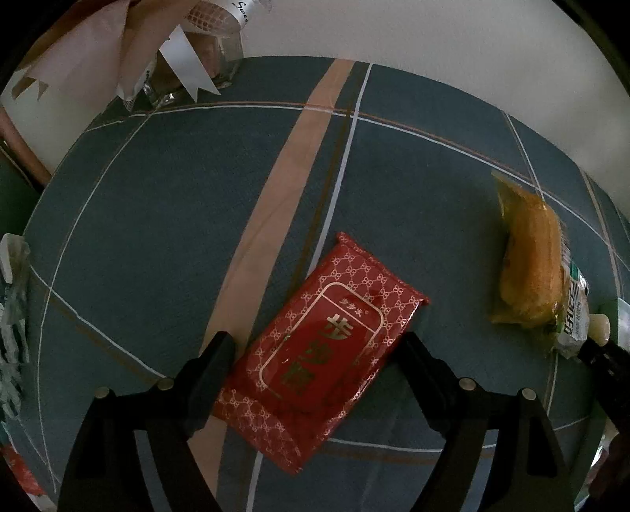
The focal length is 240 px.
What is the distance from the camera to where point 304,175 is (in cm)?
14.8

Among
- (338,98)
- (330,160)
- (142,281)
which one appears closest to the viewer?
(142,281)

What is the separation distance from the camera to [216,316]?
0.118 m

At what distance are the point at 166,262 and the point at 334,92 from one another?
210mm

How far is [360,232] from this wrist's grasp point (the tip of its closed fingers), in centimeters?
6.2

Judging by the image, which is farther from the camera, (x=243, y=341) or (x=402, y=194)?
(x=402, y=194)

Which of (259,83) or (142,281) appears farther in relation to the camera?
(259,83)

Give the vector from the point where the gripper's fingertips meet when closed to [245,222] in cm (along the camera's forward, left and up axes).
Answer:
(0.6, 4.1, 6.3)

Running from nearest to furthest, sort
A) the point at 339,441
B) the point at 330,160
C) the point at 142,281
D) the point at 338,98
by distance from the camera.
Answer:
1. the point at 339,441
2. the point at 142,281
3. the point at 330,160
4. the point at 338,98

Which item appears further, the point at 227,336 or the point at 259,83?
the point at 259,83

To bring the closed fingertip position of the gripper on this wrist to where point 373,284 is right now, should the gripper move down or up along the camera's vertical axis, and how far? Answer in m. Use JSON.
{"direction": "up", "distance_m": 0.028}

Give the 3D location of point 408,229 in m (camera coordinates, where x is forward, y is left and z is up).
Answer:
(0.135, -0.056, 0.025)

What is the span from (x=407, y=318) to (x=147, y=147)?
0.841ft

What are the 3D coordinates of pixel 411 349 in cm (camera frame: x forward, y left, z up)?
(9.6, -4.3, -3.5)

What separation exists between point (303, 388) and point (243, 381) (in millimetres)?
28

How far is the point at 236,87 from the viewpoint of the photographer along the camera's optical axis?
0.645 ft

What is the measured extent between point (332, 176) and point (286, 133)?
58 millimetres

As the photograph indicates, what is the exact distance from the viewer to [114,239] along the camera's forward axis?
13.5cm

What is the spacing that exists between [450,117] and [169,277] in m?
0.283

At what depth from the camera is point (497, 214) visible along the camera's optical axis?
0.142 metres

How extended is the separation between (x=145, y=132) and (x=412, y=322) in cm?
29.7

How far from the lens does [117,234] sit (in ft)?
0.445

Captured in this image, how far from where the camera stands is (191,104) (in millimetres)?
190

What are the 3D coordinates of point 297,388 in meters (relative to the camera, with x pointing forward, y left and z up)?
(0.099, 0.007, -0.053)

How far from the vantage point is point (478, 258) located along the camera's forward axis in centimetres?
12.9

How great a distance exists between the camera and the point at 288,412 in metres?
0.096

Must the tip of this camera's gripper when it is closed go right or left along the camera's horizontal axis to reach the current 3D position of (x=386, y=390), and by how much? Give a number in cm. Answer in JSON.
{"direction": "right", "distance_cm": 3.6}
